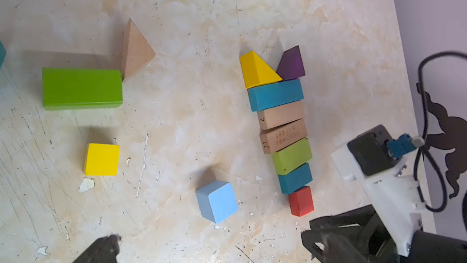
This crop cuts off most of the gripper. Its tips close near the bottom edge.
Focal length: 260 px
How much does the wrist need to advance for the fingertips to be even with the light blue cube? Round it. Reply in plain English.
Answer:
Around 13 cm forward.
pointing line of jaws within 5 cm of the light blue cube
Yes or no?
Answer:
no
